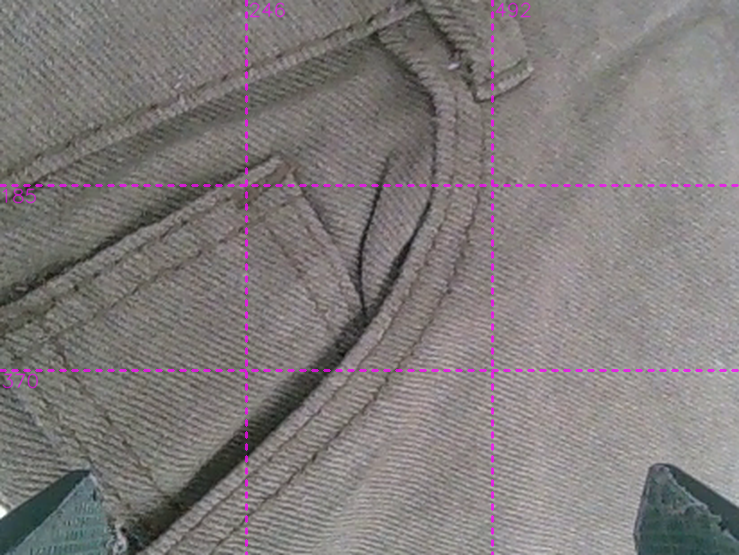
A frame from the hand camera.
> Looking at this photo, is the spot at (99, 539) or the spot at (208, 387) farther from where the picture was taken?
spot at (208, 387)
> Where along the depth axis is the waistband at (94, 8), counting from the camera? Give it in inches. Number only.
4.2
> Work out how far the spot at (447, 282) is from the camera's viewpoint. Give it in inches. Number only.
5.8
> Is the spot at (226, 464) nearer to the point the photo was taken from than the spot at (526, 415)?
Yes.
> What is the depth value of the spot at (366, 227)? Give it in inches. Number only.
5.2
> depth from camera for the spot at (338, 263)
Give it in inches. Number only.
5.1
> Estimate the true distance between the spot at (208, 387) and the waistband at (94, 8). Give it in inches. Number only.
2.6
